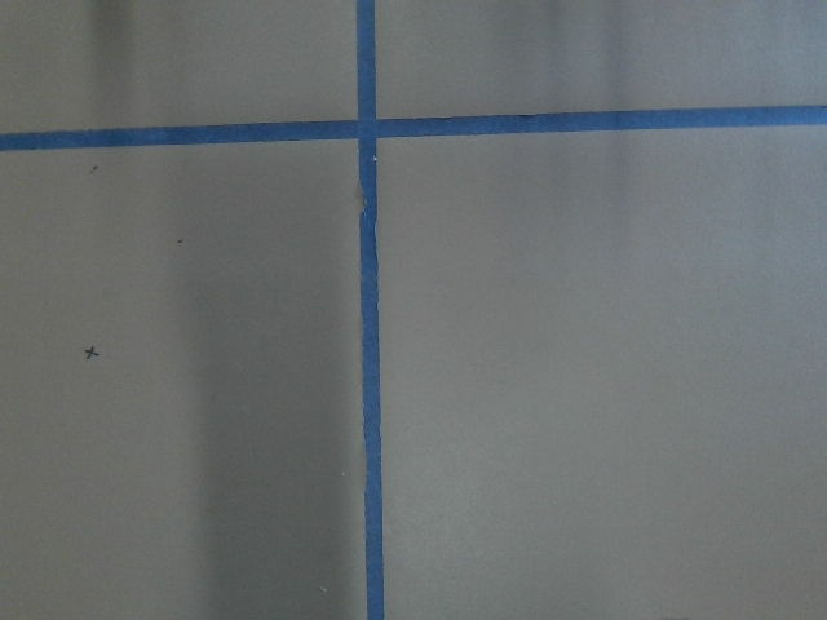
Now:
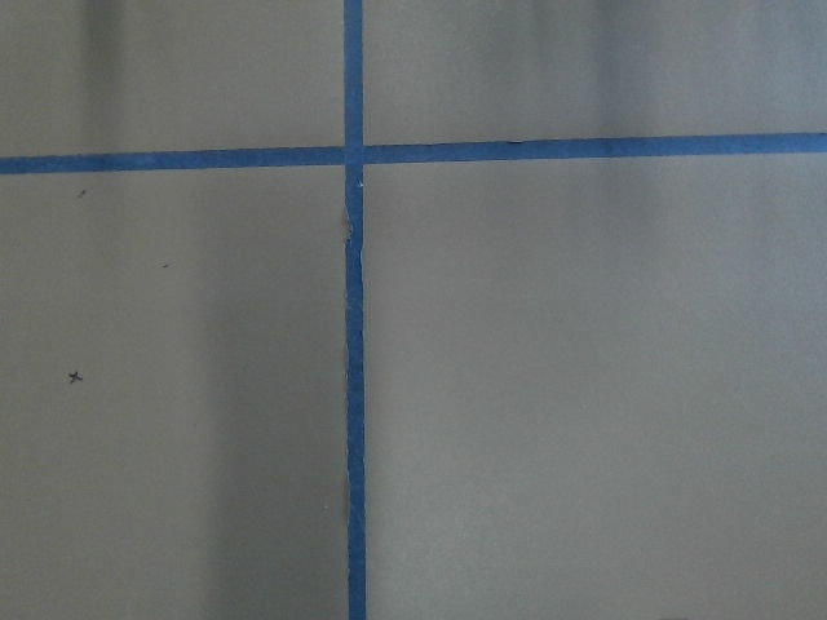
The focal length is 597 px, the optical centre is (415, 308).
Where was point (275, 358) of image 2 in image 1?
[292, 331]
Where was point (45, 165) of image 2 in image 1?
[55, 141]
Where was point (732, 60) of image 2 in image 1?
[738, 33]
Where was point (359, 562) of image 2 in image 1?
[377, 527]
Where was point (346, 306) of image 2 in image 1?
[361, 279]
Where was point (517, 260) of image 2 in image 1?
[529, 232]
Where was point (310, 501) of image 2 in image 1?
[328, 470]
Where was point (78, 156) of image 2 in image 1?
[88, 132]
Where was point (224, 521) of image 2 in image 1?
[243, 491]
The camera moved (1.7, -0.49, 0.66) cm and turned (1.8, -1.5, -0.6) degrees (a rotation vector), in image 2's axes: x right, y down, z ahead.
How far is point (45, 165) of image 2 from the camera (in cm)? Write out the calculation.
Match in image 1: (55, 141)
Lens distortion: small
Corrected for the turn = (55, 141) rotated by (-1.8, 1.5, 0.6) degrees = (80, 160)
Disparity in x = 80 - 45 = 35 px
Pixels from centre = 80 - 415 = -335 px
Depth = (focal length * move right - pixels from centre * move ahead) / disparity = (597 * 1.7 - (-335) * 0.66) / 35 = (1014.9 - (-221.1)) / 35 = 1236 / 35 = 35.3 cm
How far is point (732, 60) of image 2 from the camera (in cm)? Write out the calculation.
Match in image 1: (738, 33)
Lens distortion: small
Corrected for the turn = (738, 33) rotated by (-1.8, 1.5, 0.6) degrees = (757, 55)
Disparity in x = 757 - 732 = 25 px
Pixels from centre = 757 - 415 = 342 px
Depth = (focal length * move right - pixels from centre * move ahead) / disparity = (597 * 1.7 - 342 * 0.66) / 25 = (1014.9 - 225.72) / 25 = 789.18 / 25 = 31.6 cm
